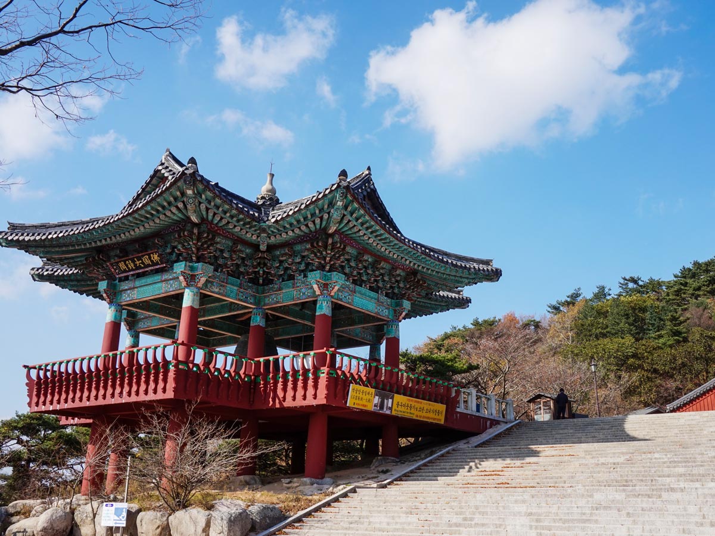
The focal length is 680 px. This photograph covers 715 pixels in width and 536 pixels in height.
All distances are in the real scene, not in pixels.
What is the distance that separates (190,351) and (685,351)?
131 feet

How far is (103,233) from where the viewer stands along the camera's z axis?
21250mm

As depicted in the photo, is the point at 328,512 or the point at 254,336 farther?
the point at 254,336

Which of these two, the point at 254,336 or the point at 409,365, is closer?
the point at 254,336

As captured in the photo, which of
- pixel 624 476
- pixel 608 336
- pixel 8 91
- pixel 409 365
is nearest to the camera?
pixel 8 91

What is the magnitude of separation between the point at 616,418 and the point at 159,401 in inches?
570

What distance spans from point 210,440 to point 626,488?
9147 mm

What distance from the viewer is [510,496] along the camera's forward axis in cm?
1431

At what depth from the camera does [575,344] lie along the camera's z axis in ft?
183

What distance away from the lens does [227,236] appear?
20828 millimetres

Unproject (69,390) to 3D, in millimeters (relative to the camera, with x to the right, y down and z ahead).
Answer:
(-8514, 3636, 20047)

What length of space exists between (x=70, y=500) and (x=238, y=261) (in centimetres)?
826

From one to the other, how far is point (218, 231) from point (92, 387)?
5769 mm

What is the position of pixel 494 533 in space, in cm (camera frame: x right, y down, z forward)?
(253, 493, 1257)

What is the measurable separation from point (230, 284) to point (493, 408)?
10334mm

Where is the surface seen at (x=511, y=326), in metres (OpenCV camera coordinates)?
(15.58, 5.94, 68.62)

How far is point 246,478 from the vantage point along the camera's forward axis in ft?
61.6

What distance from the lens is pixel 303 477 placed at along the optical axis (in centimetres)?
1884

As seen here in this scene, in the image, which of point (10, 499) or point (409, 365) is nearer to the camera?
point (10, 499)

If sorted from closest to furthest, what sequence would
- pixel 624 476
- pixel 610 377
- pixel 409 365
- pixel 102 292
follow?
pixel 624 476 < pixel 102 292 < pixel 409 365 < pixel 610 377

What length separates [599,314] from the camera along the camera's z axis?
67.7 m

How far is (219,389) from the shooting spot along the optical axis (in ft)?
61.2

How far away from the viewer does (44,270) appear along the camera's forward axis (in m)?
25.2
